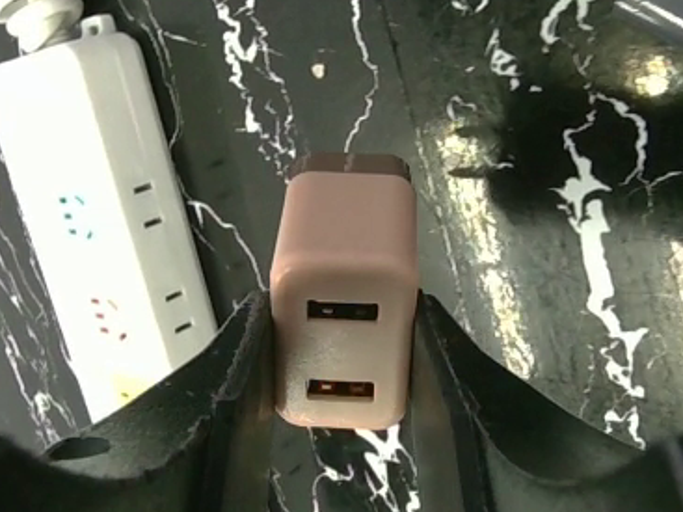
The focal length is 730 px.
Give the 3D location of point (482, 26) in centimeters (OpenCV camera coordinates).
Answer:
(3.3, -5.4, 16.8)

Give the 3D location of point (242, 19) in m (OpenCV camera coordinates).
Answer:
(-0.030, -0.073, 0.221)

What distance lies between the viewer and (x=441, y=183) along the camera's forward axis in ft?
0.631

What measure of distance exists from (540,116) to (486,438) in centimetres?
10.7

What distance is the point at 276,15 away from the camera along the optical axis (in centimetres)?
21.1

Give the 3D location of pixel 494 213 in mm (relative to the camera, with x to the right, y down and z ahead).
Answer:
(39, -11, 185)

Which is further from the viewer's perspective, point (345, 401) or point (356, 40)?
point (356, 40)

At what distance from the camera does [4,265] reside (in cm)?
42.8

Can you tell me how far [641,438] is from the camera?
18.0 cm

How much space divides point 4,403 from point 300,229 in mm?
465

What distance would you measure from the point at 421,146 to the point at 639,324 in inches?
2.76

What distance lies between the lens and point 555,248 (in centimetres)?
17.6

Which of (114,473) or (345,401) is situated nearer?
(114,473)

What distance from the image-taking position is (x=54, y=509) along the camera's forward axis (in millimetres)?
33

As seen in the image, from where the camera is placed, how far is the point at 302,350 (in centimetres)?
11.0

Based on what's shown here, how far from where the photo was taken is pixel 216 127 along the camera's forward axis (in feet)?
0.814

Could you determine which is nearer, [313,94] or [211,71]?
[313,94]

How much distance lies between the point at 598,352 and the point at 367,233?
0.270 feet

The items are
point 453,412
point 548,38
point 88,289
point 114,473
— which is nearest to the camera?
point 114,473

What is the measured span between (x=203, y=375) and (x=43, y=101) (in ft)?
0.650

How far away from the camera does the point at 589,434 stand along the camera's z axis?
0.237 ft

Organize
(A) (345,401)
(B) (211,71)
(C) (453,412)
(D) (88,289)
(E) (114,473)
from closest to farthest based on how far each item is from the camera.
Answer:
(E) (114,473), (C) (453,412), (A) (345,401), (B) (211,71), (D) (88,289)

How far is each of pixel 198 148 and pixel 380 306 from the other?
0.152 metres
